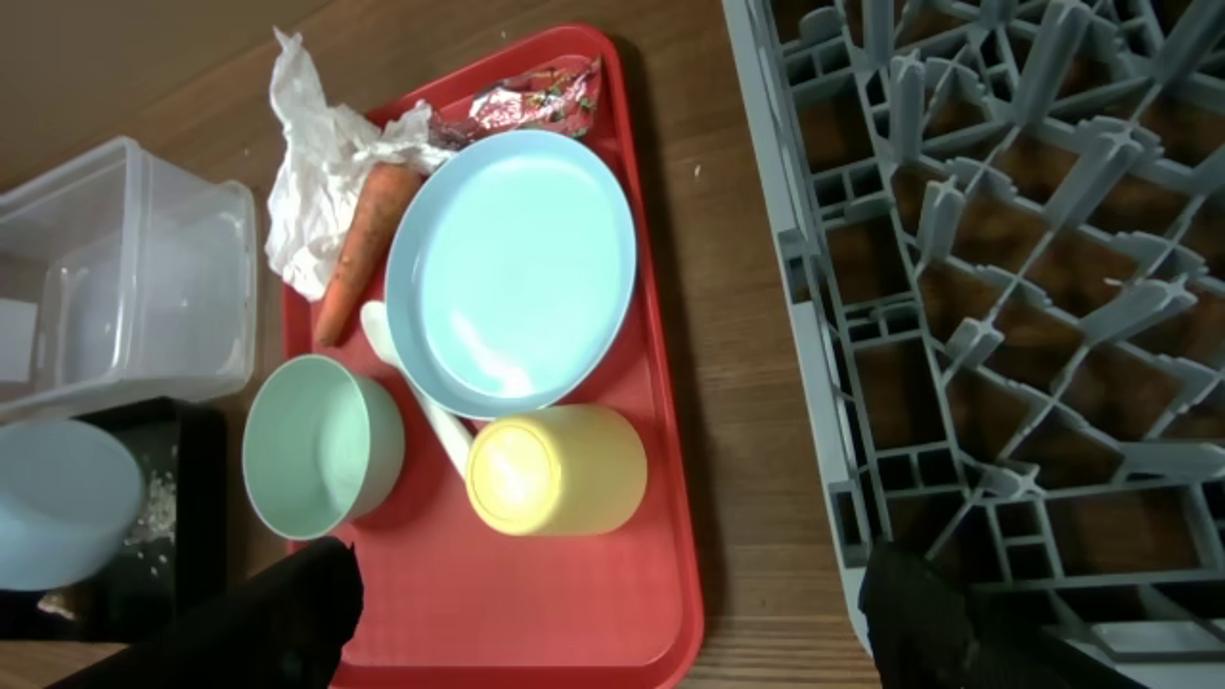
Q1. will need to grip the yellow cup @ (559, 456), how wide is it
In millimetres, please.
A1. Approximately 61 millimetres.

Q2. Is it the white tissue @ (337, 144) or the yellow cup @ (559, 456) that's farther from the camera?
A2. The white tissue.

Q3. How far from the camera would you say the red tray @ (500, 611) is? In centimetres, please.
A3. Approximately 38 centimetres.

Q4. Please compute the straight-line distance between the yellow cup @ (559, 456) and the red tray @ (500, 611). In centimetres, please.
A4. Approximately 15 centimetres.

